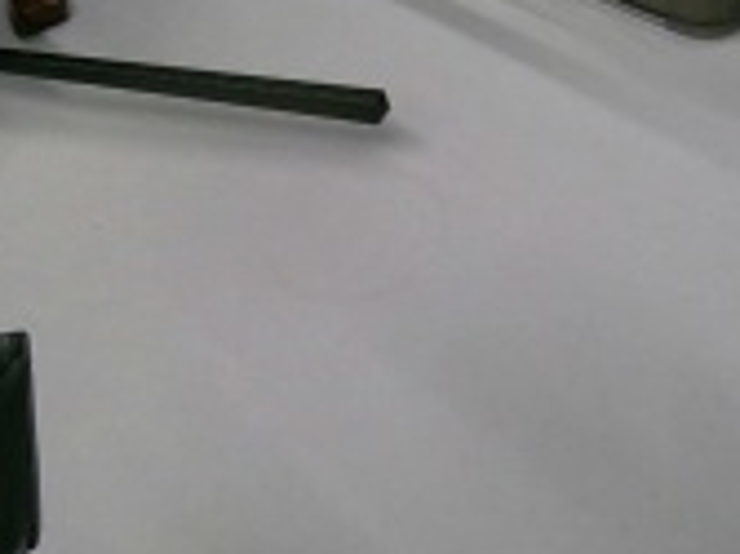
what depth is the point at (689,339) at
6.6 inches
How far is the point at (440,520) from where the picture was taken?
6.0 inches
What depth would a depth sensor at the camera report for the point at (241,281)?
7.8 inches
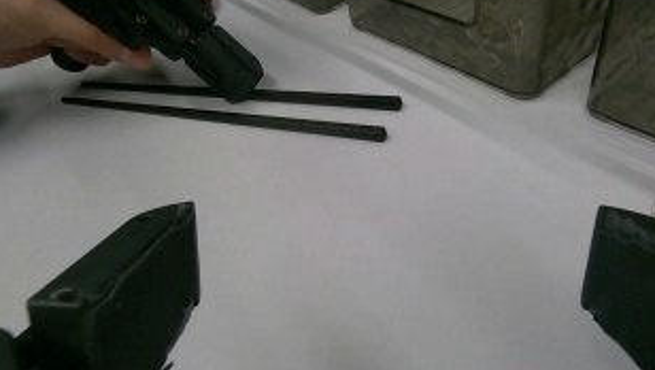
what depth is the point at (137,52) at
10.9 inches
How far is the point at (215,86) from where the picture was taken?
11.0 inches
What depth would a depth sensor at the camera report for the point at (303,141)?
9.7 inches
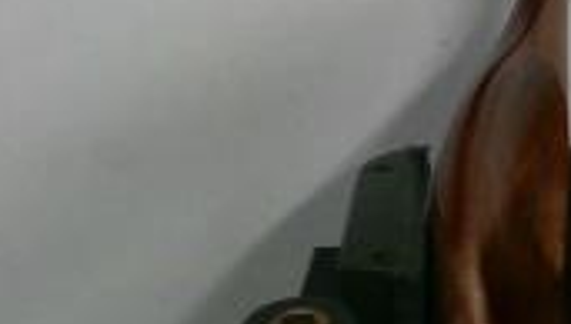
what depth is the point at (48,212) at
4.7 inches
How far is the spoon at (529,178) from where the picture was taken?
3.5 inches
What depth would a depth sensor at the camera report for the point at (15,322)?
4.5 inches
